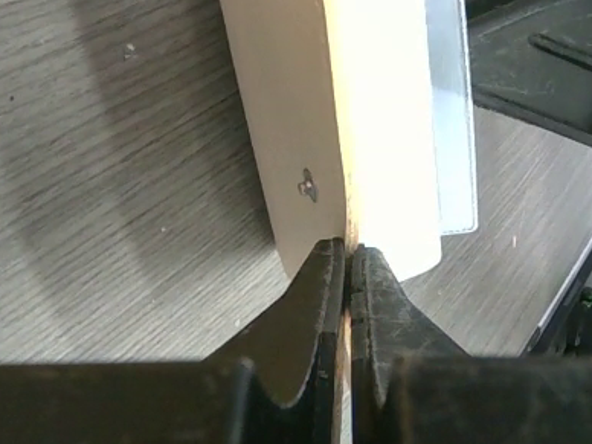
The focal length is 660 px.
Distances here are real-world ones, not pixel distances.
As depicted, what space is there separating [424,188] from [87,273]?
0.092 meters

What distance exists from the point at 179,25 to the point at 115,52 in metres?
0.023

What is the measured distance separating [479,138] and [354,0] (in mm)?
220

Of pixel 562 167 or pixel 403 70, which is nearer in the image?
pixel 403 70

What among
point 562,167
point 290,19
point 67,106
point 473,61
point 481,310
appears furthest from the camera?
point 562,167

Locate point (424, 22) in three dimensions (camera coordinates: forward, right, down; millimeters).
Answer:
(164, 33, -51)

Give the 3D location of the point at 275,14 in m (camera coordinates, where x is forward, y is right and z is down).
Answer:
(0.152, -0.005, -0.048)

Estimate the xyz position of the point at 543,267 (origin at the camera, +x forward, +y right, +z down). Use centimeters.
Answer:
(46.8, 18.1, 3.3)

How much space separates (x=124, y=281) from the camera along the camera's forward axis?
0.190m

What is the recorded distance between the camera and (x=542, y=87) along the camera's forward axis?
0.195m

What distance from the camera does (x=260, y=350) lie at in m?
0.086

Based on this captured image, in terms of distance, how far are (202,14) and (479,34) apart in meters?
0.082

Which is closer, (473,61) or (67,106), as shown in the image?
(67,106)

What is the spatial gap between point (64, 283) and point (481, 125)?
0.243 metres

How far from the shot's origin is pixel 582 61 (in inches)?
7.54

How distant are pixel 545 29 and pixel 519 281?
275 mm

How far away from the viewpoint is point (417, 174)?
169 millimetres

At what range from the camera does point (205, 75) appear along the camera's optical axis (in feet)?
0.647

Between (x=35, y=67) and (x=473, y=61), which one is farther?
(x=473, y=61)

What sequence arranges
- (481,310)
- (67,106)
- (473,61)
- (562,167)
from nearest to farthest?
(67,106) → (473,61) → (481,310) → (562,167)

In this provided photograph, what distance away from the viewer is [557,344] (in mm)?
496

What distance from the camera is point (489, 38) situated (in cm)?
18.9

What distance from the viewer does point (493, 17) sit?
0.186 metres
